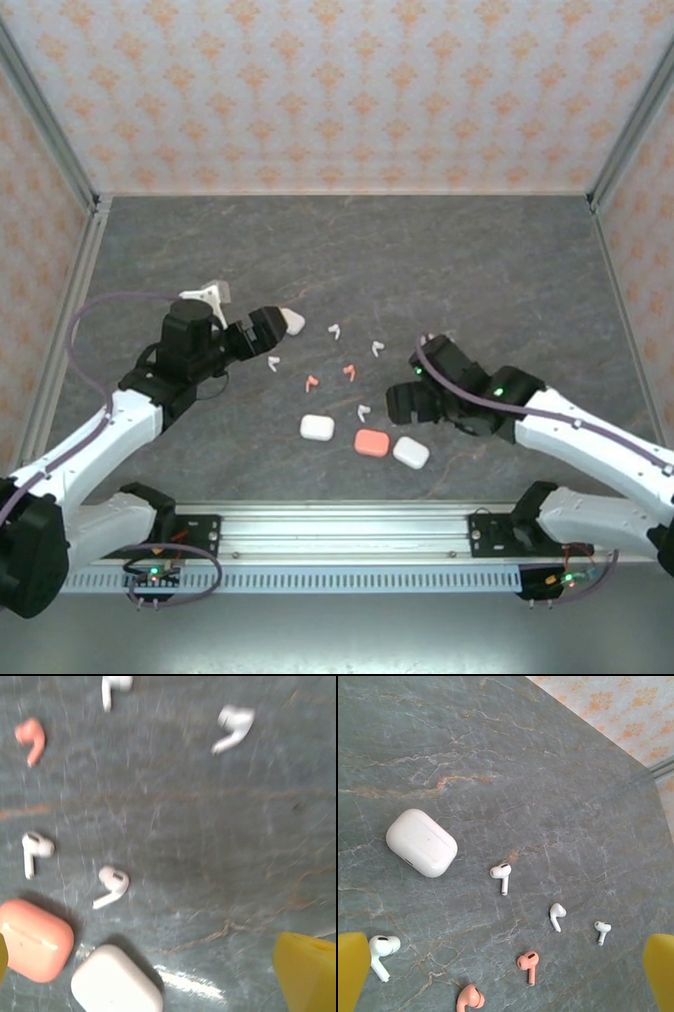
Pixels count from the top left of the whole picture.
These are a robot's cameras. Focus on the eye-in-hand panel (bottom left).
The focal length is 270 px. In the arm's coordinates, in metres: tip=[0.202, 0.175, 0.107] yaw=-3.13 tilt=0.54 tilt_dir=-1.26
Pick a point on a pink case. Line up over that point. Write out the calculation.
Pink case: pixel (32, 938)
Spot straight below the gripper: (163, 900)
Offset right in the picture ≈ -0.085 m
Offset up in the picture ≈ -0.025 m
Picture right, in the arm's axes = (cos(yaw), sin(yaw)) = (cos(-3.13), sin(-3.13)) = (-1.000, -0.012)
Picture up, in the arm's axes = (-sin(yaw), cos(yaw)) = (0.012, -1.000)
Move = offset right × picture right + offset up × picture up = -0.085 × (-1.000, -0.012) + (-0.025) × (0.012, -1.000) = (0.085, 0.026) m
New position = tip + move = (0.202, 0.175) + (0.085, 0.026) = (0.287, 0.201) m
Length of the move = √(0.085² + 0.026²) = 0.089 m
Already lined up (within 0.02 m)? 0.089 ≥ 0.02, so no
